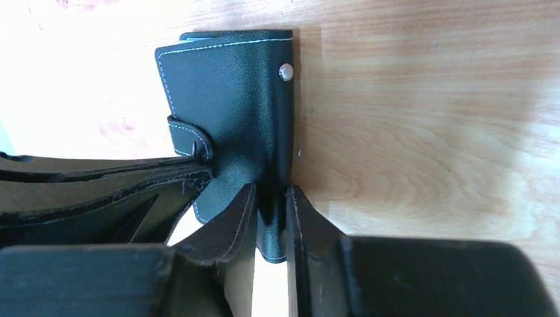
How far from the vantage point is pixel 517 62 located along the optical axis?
8.6 centimetres

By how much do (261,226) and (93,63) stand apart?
19.6 cm

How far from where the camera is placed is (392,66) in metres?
0.106

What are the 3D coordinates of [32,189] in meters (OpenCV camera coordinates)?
(-0.073, 0.009, 0.087)

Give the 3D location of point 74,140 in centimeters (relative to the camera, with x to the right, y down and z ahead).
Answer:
(-22.7, -2.0, 32.5)

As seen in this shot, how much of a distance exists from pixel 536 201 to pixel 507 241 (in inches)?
0.67

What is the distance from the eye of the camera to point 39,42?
289 millimetres

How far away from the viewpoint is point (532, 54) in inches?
3.29

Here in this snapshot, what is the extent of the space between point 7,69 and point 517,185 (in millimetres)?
539

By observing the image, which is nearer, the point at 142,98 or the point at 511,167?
the point at 511,167

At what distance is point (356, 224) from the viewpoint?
0.137m

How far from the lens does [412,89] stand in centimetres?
10.4

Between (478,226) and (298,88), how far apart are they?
0.085m

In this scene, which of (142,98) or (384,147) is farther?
(142,98)

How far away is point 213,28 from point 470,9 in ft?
0.356

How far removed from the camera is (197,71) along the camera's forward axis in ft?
0.456

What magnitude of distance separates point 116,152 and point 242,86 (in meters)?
0.193

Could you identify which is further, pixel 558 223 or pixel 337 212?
pixel 337 212

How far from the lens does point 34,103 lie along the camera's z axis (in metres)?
0.367

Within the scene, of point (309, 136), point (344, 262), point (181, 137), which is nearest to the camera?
point (344, 262)

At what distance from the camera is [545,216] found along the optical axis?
9.4cm

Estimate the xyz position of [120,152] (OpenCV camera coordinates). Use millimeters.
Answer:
(-140, -5, 261)

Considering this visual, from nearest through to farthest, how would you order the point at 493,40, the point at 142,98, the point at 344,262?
the point at 344,262, the point at 493,40, the point at 142,98
